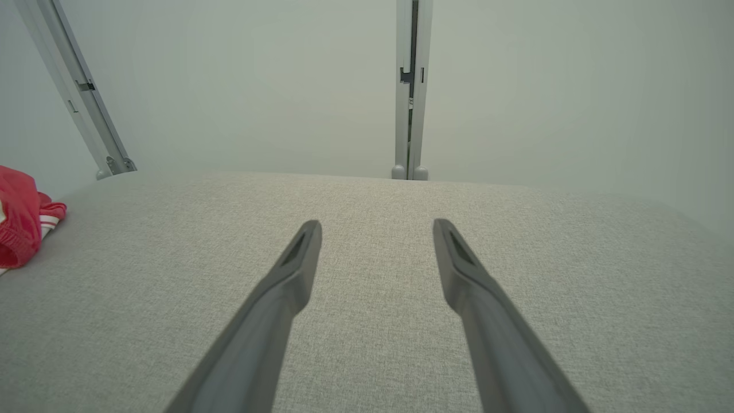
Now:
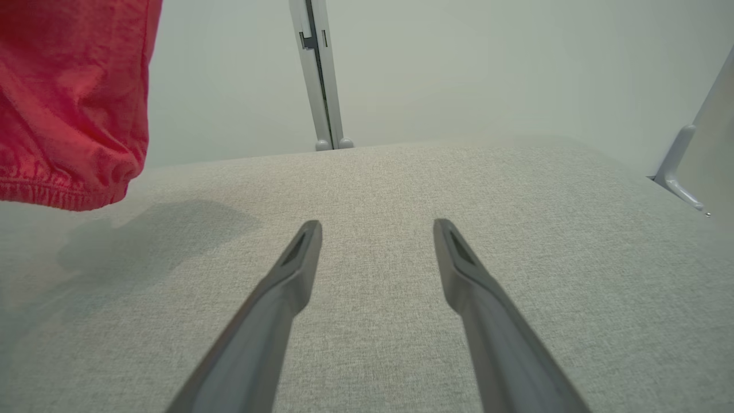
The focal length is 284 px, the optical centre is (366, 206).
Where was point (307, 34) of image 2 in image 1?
[407, 70]
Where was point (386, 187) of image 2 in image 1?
[486, 230]
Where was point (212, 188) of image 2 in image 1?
[322, 202]
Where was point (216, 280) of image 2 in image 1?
[339, 290]
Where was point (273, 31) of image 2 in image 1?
[376, 64]
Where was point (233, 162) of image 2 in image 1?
[333, 180]
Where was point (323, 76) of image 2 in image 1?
[412, 108]
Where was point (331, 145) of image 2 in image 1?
[406, 172]
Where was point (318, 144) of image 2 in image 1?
[394, 169]
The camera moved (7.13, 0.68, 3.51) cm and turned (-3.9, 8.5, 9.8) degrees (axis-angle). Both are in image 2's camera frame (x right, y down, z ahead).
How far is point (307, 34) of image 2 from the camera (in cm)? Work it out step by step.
Same point in image 1: (407, 70)
Lens distortion: small
Without the rotation = (407, 70) rotated by (3.9, -8.5, -9.8) degrees = (339, 45)
Disparity in x = 339 - 307 = 32 px
Pixels from centre = 339 - 366 = -27 px
Depth = (focal length × move right - pixels from centre × move ahead) / disparity = (284 × 7.13 - (-27) × 3.51) / 32 = (2024.92 - (-94.77)) / 32 = 2119.69 / 32 = 66.2 cm
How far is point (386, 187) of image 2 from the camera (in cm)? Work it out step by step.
Same point in image 1: (486, 230)
Lens distortion: small
Without the rotation = (486, 230) rotated by (3.9, -8.5, -9.8) degrees = (440, 194)
Disparity in x = 440 - 386 = 54 px
Pixels from centre = 440 - 366 = 74 px
Depth = (focal length × move right - pixels from centre × move ahead) / disparity = (284 × 7.13 - 74 × 3.51) / 54 = (2024.92 - 259.74) / 54 = 1765.18 / 54 = 32.7 cm
